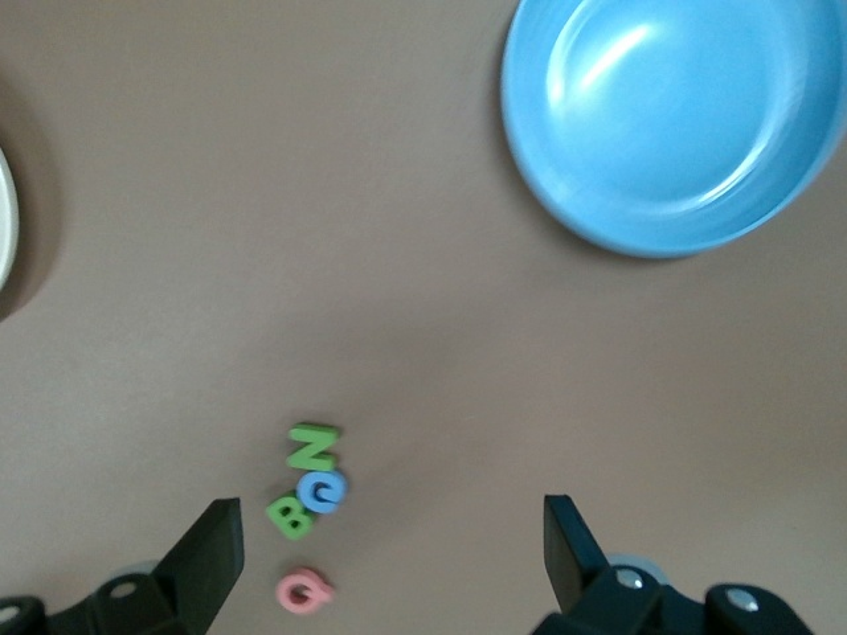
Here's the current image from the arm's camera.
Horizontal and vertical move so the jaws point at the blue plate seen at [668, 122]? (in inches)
6.3 right / 6.4 up
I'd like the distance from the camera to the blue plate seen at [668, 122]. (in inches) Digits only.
12.2
